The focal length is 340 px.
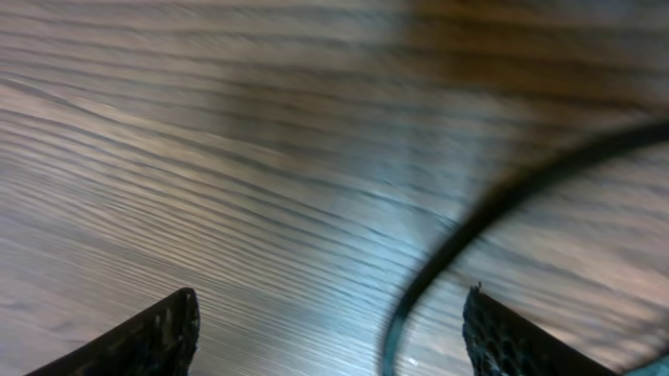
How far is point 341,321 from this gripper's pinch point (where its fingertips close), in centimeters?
5.7

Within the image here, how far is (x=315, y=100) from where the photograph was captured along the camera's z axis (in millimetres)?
99

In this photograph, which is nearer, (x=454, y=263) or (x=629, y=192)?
(x=629, y=192)

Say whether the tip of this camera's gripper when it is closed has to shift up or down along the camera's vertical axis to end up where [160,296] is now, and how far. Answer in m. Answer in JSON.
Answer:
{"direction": "down", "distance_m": 0.023}

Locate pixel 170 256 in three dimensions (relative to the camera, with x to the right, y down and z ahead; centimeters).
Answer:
(-7.6, 3.1, 15.6)

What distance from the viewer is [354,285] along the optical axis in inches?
5.27

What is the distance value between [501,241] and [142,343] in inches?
3.94

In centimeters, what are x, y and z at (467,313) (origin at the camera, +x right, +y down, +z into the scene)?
(3.7, 3.5, 9.4)

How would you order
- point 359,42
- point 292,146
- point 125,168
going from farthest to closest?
point 125,168
point 292,146
point 359,42

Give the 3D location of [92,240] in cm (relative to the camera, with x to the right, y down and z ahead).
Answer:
(-12.0, 2.6, 16.7)

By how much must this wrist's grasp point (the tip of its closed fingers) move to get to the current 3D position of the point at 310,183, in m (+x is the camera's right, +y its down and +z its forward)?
(-0.007, -0.035, 0.019)

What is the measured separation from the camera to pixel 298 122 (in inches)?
4.09

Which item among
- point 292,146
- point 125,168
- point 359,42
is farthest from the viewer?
point 125,168

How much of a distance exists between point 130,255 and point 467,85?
0.544 ft

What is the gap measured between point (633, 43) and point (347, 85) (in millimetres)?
65

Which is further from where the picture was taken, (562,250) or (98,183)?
(98,183)

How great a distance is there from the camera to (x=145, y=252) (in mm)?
160

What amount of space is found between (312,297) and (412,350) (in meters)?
0.049

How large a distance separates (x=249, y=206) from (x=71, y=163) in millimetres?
83

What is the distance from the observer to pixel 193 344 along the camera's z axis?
94 millimetres

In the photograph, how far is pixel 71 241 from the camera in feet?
0.566

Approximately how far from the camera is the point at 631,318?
0.354ft

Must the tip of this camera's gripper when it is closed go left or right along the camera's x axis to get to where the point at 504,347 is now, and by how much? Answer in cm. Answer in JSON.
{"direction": "right", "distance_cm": 3.8}

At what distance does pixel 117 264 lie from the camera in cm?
17.2

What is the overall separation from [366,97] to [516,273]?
75 millimetres

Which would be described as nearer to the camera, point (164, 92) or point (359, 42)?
point (359, 42)

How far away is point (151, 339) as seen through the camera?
0.235ft
